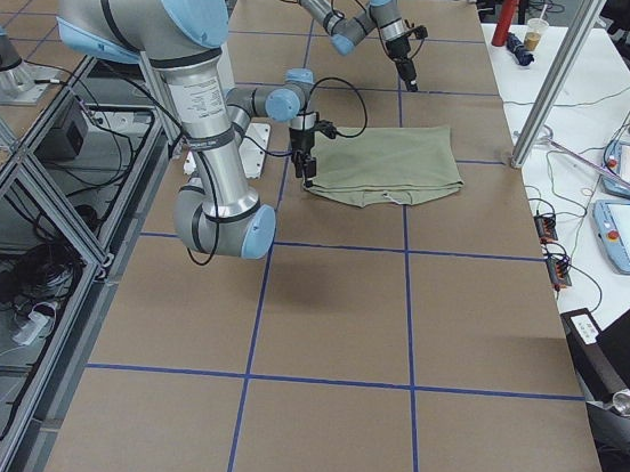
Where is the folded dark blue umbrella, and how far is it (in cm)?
(515, 46), 202.7 cm
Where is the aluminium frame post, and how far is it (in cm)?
(572, 49), 109.4 cm
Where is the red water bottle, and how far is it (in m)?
(510, 8), 1.935 m
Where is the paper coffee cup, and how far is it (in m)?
(536, 27), 2.008 m
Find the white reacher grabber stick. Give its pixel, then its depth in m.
(592, 164), 1.577 m
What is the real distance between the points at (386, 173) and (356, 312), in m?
0.534
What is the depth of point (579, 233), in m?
1.401
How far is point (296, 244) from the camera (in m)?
1.251
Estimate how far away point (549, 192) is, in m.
1.516
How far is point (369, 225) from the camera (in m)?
1.292
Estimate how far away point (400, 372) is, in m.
1.028
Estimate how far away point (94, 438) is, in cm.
93.8
